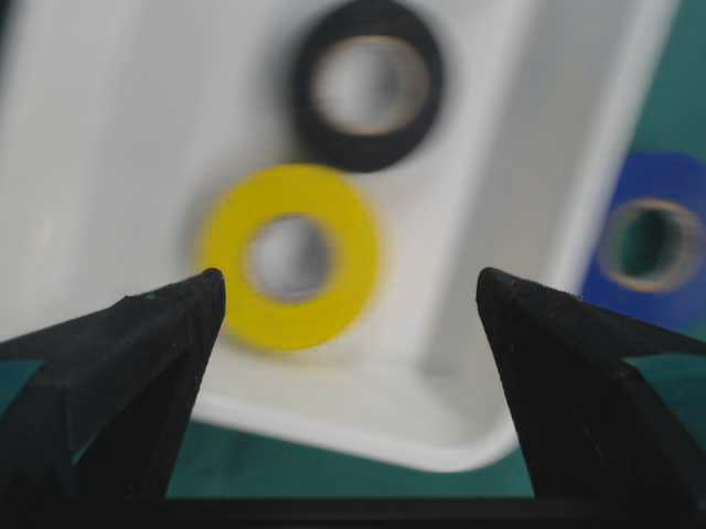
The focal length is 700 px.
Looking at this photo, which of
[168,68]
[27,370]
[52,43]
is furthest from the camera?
[168,68]

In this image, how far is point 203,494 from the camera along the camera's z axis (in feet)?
1.015

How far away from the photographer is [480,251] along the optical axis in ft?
0.964

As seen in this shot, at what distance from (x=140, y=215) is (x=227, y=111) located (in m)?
0.057

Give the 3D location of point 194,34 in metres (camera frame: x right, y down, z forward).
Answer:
(-0.060, -0.092, 0.287)

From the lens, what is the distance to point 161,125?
0.956ft

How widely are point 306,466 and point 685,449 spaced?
0.237 meters

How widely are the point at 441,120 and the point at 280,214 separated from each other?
2.84 inches

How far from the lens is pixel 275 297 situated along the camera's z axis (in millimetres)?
285

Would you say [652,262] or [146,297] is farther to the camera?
[652,262]

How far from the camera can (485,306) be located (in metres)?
0.159

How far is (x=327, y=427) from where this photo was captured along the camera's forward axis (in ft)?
0.866

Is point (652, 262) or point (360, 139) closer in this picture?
point (360, 139)

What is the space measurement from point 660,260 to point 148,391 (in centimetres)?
23.0

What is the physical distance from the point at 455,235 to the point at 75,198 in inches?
6.27

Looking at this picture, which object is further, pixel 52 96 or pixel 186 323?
pixel 52 96

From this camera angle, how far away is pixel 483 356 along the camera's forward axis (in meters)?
0.282

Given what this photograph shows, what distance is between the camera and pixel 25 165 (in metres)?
0.267

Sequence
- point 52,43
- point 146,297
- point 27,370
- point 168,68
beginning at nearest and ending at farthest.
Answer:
1. point 27,370
2. point 146,297
3. point 52,43
4. point 168,68

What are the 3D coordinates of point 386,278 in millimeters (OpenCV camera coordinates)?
(19, 8, 297)

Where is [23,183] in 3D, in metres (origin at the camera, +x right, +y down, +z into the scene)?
(-0.122, -0.029, 0.268)

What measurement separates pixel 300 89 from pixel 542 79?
0.098 meters

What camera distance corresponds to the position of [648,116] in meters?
0.287
